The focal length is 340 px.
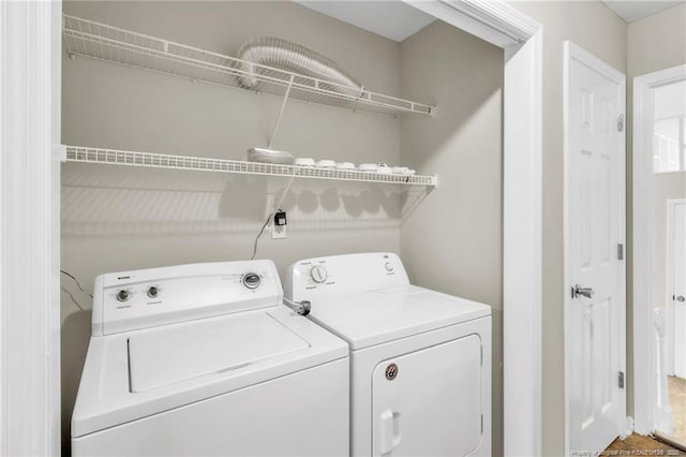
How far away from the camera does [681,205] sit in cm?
318

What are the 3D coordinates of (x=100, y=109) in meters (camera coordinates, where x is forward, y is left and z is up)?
(1.45, 1.05, 0.51)

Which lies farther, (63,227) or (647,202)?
(647,202)

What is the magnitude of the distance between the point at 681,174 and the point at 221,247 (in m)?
4.08

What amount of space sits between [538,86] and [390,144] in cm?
102

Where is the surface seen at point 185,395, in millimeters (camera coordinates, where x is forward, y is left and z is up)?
(863, 404, -429)

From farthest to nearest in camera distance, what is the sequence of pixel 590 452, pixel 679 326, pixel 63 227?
pixel 679 326 > pixel 590 452 > pixel 63 227

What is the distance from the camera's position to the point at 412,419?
4.15ft

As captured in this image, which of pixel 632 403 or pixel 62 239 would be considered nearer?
pixel 62 239

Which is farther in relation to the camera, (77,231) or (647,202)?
(647,202)

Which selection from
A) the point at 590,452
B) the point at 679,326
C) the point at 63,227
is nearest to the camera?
the point at 63,227

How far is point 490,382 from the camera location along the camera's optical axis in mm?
1539

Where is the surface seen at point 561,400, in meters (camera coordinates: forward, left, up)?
(1.66, -1.08, -0.85)

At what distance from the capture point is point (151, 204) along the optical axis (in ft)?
5.14

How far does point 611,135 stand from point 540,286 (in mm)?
1166

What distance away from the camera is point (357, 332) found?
1219 millimetres

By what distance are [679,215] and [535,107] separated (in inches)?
115

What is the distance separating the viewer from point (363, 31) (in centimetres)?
221

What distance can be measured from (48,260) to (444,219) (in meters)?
1.84

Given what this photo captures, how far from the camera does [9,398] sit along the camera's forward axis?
1.79 feet

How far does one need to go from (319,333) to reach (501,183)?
3.87ft

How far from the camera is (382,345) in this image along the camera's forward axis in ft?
3.96

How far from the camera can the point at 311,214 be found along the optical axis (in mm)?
2023
